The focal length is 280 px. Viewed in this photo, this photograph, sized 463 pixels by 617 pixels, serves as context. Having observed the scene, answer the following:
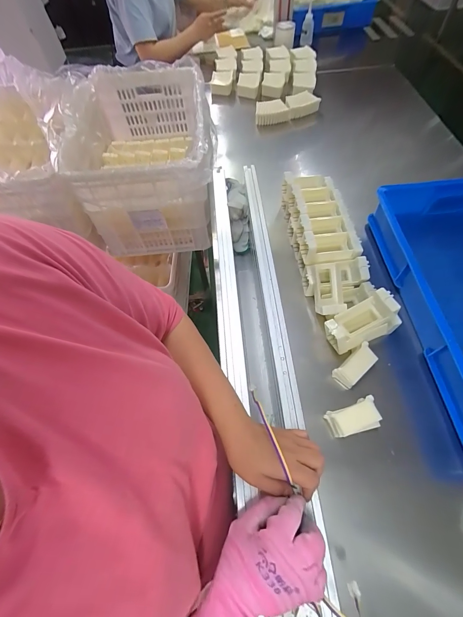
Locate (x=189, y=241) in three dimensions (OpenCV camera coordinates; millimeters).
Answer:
(-138, -220, 909)

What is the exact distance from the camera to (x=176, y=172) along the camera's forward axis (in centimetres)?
67.7

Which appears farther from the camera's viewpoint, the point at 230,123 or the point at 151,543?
the point at 230,123

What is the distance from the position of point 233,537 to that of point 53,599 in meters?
0.191

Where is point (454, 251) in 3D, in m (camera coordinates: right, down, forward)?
(0.534, -0.136, 0.667)

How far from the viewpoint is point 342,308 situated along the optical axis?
53.9 centimetres

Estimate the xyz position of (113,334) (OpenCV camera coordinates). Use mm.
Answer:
(-99, 22, 234)

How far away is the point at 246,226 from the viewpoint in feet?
2.126

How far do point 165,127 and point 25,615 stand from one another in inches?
50.68

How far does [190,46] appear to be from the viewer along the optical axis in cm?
136.0

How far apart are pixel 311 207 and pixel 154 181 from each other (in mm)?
395

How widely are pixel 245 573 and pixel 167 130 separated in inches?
50.84

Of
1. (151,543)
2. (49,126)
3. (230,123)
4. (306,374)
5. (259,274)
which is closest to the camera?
(151,543)

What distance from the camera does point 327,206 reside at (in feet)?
2.169

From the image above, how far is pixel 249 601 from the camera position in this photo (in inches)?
10.33

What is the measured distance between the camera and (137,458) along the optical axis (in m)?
0.221

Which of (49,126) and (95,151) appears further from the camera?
(95,151)

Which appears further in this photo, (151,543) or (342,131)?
(342,131)

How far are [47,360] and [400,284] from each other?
26.42 inches

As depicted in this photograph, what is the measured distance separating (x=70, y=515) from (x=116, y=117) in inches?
49.13

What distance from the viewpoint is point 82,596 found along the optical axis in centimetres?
16.5

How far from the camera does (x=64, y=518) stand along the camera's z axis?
17.4cm

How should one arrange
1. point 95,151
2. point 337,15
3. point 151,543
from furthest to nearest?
point 337,15 → point 95,151 → point 151,543
